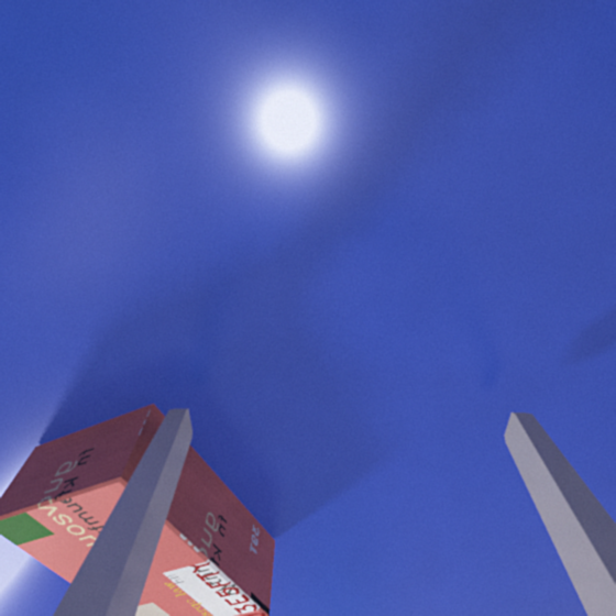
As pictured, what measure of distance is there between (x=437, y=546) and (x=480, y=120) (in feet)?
0.54

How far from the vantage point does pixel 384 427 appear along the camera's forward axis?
0.464 ft

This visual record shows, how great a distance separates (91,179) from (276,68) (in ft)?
0.16

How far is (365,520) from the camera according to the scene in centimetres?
16.9

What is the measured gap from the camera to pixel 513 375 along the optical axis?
0.13 m

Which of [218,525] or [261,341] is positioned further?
[218,525]

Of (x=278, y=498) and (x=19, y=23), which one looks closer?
(x=19, y=23)

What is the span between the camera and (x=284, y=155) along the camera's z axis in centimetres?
9.6

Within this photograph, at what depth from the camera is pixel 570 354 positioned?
0.409ft

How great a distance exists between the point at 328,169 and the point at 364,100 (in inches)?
0.63

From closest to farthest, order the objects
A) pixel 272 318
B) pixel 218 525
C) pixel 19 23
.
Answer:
pixel 19 23, pixel 272 318, pixel 218 525

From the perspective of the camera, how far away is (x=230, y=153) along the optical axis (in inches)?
3.79

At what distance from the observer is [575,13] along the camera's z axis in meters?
0.08

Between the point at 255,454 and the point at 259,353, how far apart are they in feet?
0.15

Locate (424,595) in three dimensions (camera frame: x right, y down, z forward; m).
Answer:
(0.054, 0.133, 0.199)

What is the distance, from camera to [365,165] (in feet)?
0.32

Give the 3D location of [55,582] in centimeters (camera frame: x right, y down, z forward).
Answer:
(-11.6, 12.6, 19.7)

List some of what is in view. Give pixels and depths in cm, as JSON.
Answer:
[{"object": "box", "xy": [196, 537], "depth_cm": 13.2}]
